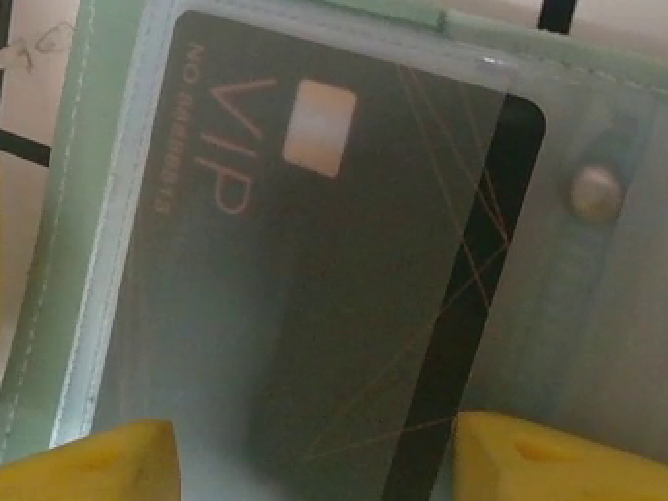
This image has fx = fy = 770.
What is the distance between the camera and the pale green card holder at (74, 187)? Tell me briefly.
I'd say 12.3 cm.
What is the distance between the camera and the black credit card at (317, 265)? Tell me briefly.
I'd say 10.0 cm.
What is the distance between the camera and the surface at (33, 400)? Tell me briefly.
I'd say 13.5 cm.
